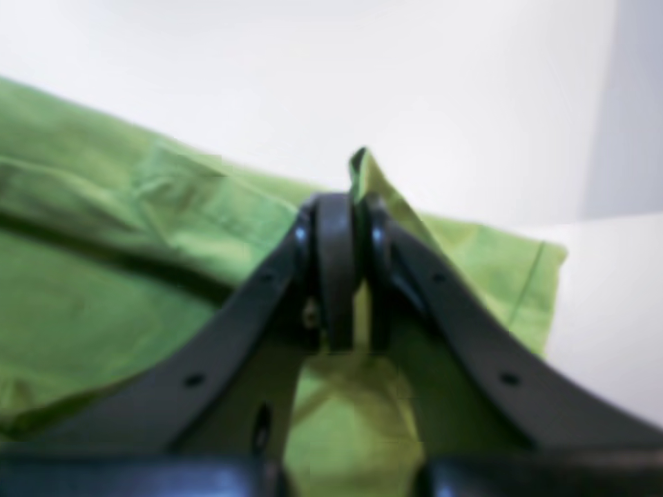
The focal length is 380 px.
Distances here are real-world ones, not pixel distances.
How far is the spot at pixel [406, 172] to the spot at pixel [452, 361]? roughly 6.3 inches
How far is the spot at pixel [277, 267] to the spot at pixel [556, 259]? roughly 7.8 inches
How far is the spot at pixel [147, 25] to the spot at pixel [539, 104]? roughly 9.3 inches
How much more distant from the viewpoint is the spot at pixel [539, 104] than the spot at pixel [277, 267]? roughly 6.1 inches
Estimate how far from the lens the spot at pixel [530, 260] is. roughly 8.4 inches
